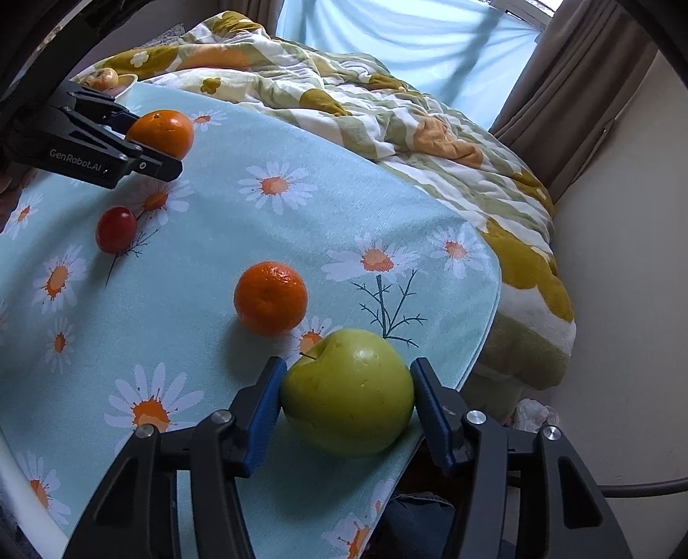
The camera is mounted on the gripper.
the depth at the small mandarin at (270, 298) (cm)? Answer in JSON.
Answer: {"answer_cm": 12.1}
is there a red tomato here
Answer in JSON.
Answer: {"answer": true}
Which is farther out, the green apple or the spot at (384, 304)? Answer in JSON.
Answer: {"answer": "spot at (384, 304)"}
